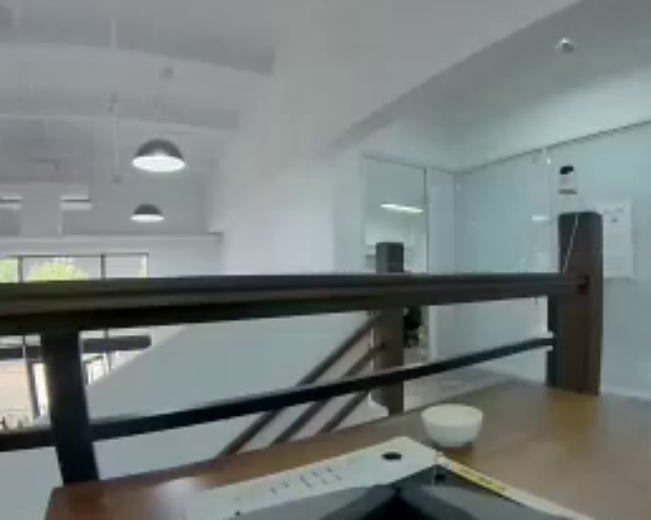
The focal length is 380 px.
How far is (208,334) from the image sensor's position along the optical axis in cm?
209.9

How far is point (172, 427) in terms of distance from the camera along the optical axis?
0.611 m

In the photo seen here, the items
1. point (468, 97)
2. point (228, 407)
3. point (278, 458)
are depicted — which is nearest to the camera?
point (278, 458)

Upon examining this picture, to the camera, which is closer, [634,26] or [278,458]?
[278,458]

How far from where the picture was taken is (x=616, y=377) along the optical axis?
8.743ft

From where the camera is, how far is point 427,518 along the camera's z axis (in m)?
0.080

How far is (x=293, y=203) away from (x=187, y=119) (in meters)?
2.174

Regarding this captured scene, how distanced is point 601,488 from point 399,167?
4.109 meters

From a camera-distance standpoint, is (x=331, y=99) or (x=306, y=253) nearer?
(x=331, y=99)

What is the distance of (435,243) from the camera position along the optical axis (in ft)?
14.023

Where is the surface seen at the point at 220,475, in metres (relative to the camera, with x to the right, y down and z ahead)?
(-0.156, 0.299, 0.487)

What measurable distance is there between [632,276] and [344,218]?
8.768 feet

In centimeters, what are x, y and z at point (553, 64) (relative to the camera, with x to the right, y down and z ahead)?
(209.9, -194.9, 308.2)

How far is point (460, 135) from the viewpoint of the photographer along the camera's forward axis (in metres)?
4.227

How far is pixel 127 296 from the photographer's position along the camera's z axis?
57.5 cm

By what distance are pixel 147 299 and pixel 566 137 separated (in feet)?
12.271

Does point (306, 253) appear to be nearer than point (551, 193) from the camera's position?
No

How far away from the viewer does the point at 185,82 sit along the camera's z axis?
441.0 cm

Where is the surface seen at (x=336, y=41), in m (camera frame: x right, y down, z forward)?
(0.051, -1.827, 3.023)

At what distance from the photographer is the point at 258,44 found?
4.058m

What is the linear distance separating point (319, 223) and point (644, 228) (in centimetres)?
297.9

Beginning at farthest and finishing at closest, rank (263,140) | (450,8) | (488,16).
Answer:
(263,140)
(450,8)
(488,16)

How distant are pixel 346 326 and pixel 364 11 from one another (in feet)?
7.699
